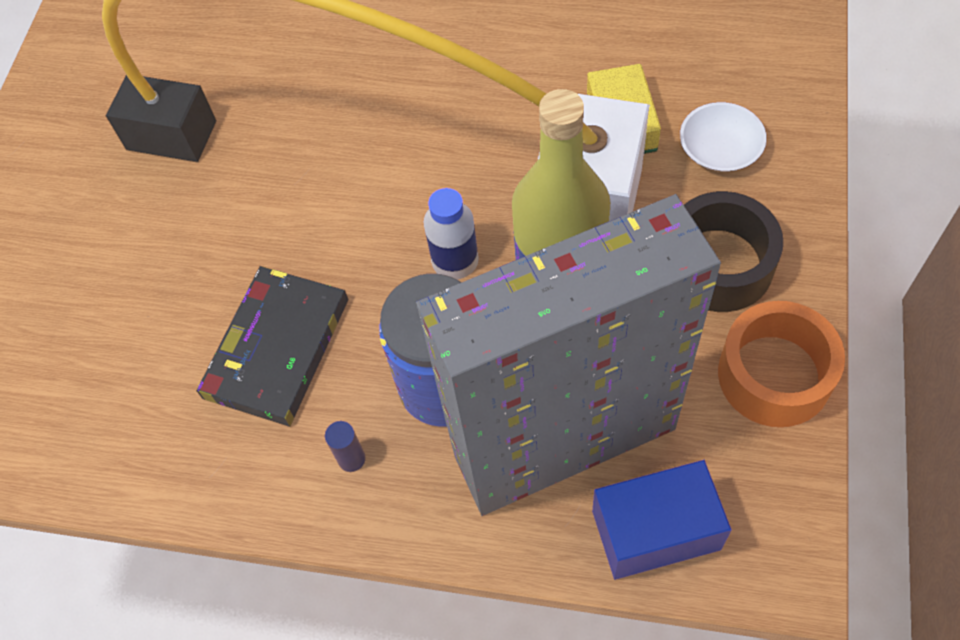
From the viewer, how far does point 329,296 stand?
96.7 cm

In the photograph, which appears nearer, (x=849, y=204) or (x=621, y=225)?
(x=621, y=225)

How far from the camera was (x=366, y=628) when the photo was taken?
1534 mm

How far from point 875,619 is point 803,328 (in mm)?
776

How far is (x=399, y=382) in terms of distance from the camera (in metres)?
0.864

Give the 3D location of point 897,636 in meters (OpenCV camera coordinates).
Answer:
(0.594, 0.450, 1.480)

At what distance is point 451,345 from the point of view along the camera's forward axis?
2.095 feet

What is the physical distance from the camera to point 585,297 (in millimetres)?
648

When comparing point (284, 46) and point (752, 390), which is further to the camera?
point (284, 46)

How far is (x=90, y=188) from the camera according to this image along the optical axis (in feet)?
3.508

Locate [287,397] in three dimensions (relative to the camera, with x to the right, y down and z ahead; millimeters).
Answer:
(-171, 69, 922)

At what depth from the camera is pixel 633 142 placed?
0.922 m

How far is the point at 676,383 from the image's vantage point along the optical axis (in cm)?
80.7

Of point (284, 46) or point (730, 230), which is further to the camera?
point (284, 46)

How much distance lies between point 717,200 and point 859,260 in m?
0.915

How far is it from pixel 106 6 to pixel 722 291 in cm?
58.6

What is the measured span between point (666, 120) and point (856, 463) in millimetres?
790
